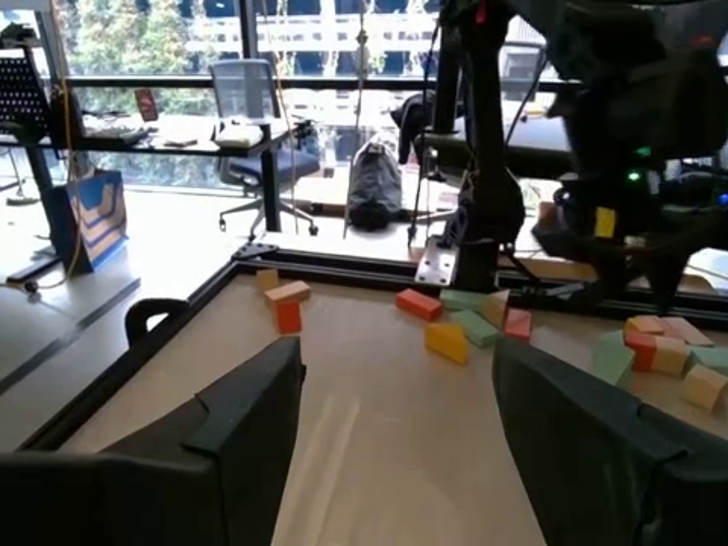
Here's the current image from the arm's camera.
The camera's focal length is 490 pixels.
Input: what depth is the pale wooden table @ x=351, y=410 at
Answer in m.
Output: Close to 0.502 metres.
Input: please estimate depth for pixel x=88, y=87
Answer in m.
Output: Approximately 3.377 metres.
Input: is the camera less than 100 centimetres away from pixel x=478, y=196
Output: yes
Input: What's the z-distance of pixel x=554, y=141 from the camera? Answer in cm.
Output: Around 96.6 centimetres.
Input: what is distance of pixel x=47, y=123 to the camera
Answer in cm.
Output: Roughly 208.7 centimetres from the viewpoint.
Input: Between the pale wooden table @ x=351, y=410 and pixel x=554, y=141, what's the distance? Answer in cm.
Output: It comes to 71.7 centimetres.
